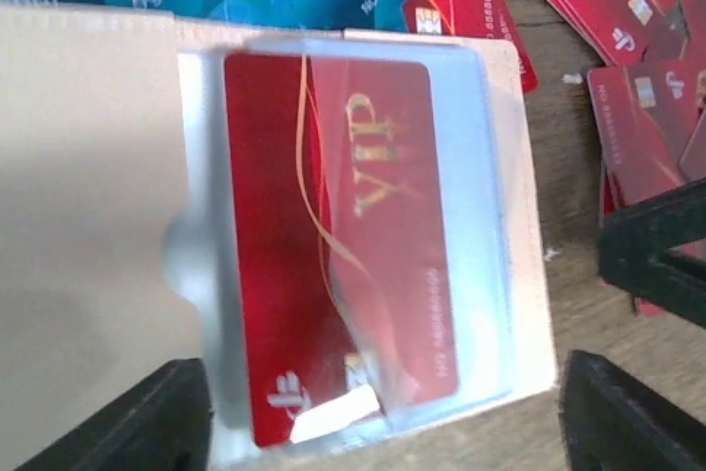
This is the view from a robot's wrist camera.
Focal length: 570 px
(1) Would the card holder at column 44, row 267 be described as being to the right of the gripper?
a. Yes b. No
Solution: b
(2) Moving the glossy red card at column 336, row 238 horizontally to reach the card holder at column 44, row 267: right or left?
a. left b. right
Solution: a
